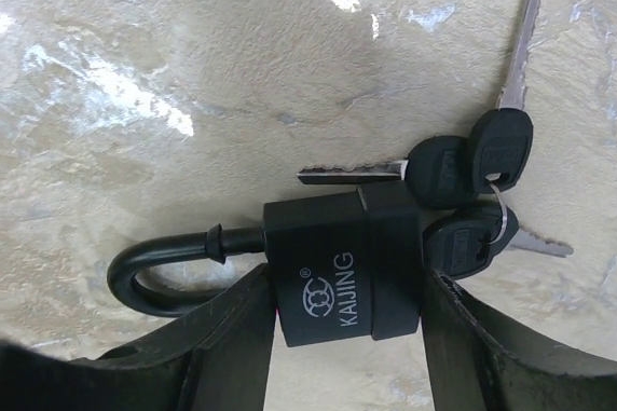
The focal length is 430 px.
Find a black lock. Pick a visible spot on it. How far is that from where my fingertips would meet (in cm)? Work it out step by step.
Where the fingertips would meet: at (348, 272), depth ≈ 14.9 cm
Black lock: at (345, 251), depth ≈ 13.2 cm
Ahead = object depth - fingertip depth = 13.2 - 14.9 = -1.7 cm
Right of the fingertips ≈ -0.1 cm
Down from the fingertips ≈ -0.8 cm
Distance = √(ahead² + right² + down²) = √((-1.7)² + (-0.1)² + (-0.8)²) = 1.9 cm
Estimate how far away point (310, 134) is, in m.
0.13
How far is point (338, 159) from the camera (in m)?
0.14
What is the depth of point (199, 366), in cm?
6.8
